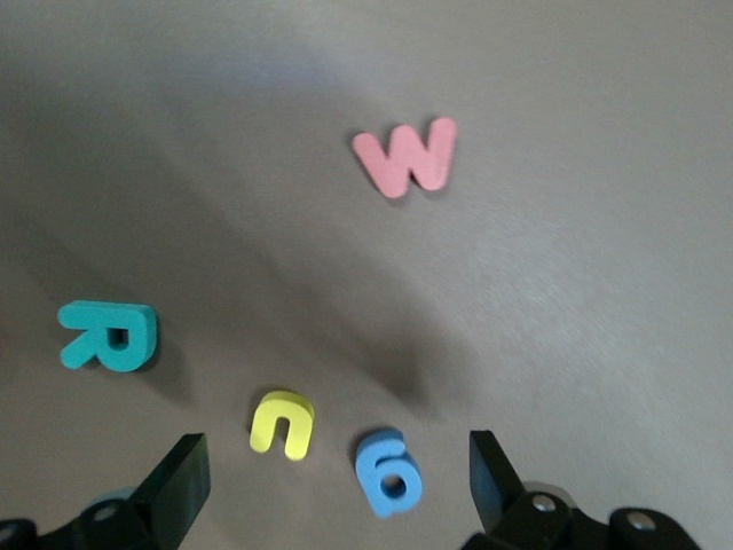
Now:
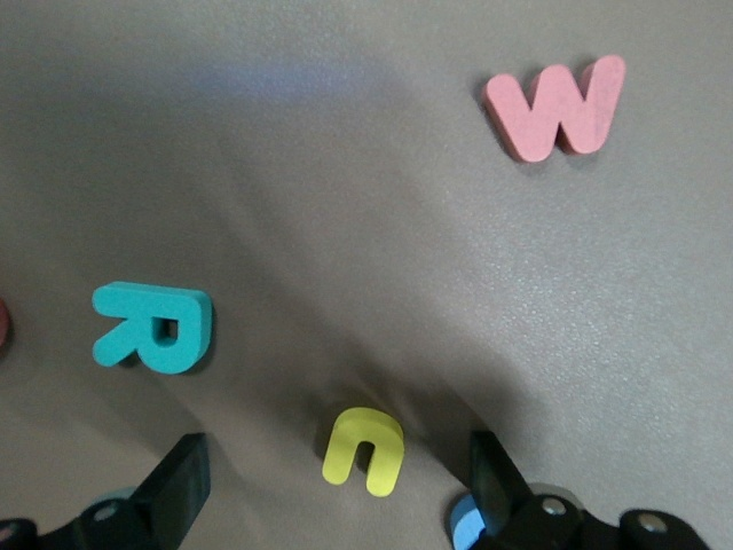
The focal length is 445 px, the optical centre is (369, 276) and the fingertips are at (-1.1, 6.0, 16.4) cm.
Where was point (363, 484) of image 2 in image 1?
[282, 450]
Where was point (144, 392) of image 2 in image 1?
[104, 389]
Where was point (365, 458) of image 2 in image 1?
[283, 430]
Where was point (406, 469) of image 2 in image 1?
[315, 434]
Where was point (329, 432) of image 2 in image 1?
[253, 412]
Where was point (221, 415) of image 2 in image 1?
[167, 404]
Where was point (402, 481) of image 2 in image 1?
[313, 445]
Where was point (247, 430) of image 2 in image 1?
[189, 414]
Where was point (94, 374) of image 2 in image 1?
[62, 375]
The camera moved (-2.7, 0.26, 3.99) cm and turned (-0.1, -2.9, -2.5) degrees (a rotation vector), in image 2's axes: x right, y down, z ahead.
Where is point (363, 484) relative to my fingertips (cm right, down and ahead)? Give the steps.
In image 1: (282, 450)
Lens distortion: small
Without the rotation = (282, 450) rotated by (0.1, 2.9, 2.5) degrees = (298, 444)
Parallax in x = 298 - 363 = -65 px
Pixels from centre = 298 - 369 = -71 px
Depth = (focal length × move right - pixels from centre × move ahead) / parallax = (445 × (-2.7) - (-71) × 3.99) / (-65) = (-1201.5 - (-283.29)) / (-65) = -918.21 / (-65) = 14.1 cm
Right of the camera = (x - centre x) × depth / focal length = (363 - 369) × 14.1 / 445 = -0.2 cm
Down from the camera = (y - centre y) × depth / focal length = (484 - 276) × 14.1 / 445 = 6.6 cm
From the fingertips = (right, down, depth) - fingertips = (-0.2, 6.6, 14.1) - (-1.1, 6.0, 16.4) = (0.9, 0.6, -2.3) cm
Would the fingertips close on that exact spot? yes
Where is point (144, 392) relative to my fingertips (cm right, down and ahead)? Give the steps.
In image 1: (104, 389)
Lens distortion: small
Without the rotation = (104, 389) rotated by (0.1, 2.9, 2.5) degrees = (129, 374)
Parallax in y = 374 - 392 = -18 px
Pixels from centre = 374 - 276 = 98 px
Depth = (focal length × move down - pixels from centre × move ahead) / parallax = (445 × 0.26 - 98 × 3.99) / (-18) = (115.7 - 391.02) / (-18) = -275.32 / (-18) = 15.3 cm
Right of the camera = (x - centre x) × depth / focal length = (144 - 369) × 15.3 / 445 = -7.7 cm
Down from the camera = (y - centre y) × depth / focal length = (392 - 276) × 15.3 / 445 = 4.0 cm
From the fingertips = (right, down, depth) - fingertips = (-7.7, 4.0, 15.3) - (-1.1, 6.0, 16.4) = (-6.6, -2.0, -1.1) cm
Would the fingertips close on that exact spot? no
